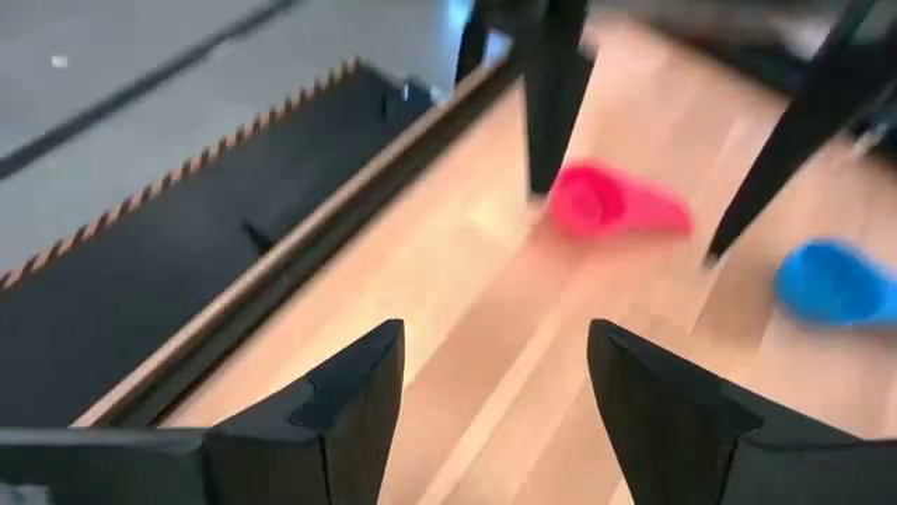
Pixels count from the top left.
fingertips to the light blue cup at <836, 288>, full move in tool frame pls The TCP reaches the light blue cup at <836, 288> after a tool-frame translation of 28.7 cm to the right, 8.6 cm down and 22.4 cm forward.
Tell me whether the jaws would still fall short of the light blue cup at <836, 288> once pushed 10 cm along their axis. Yes
